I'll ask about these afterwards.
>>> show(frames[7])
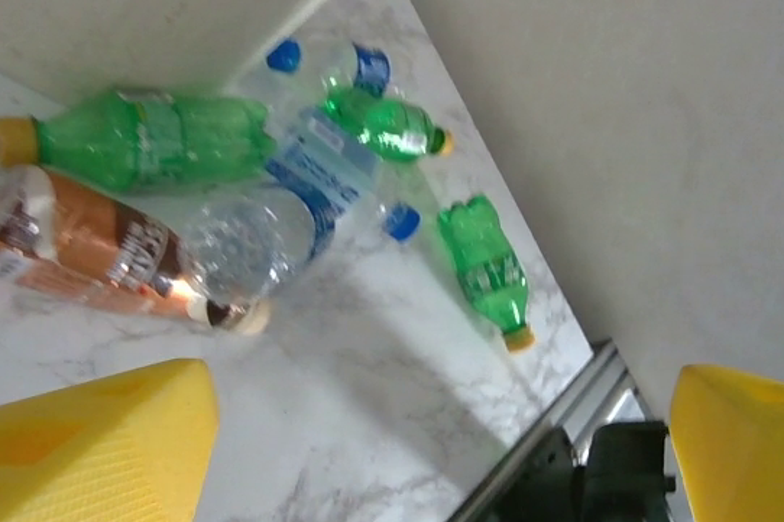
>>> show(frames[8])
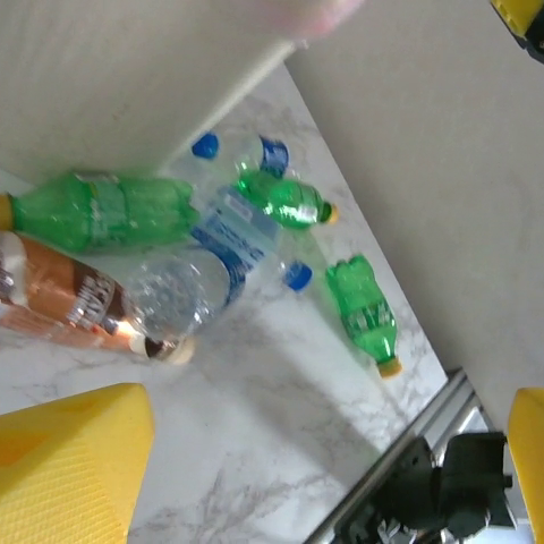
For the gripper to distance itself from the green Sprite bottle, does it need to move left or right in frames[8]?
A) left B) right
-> B
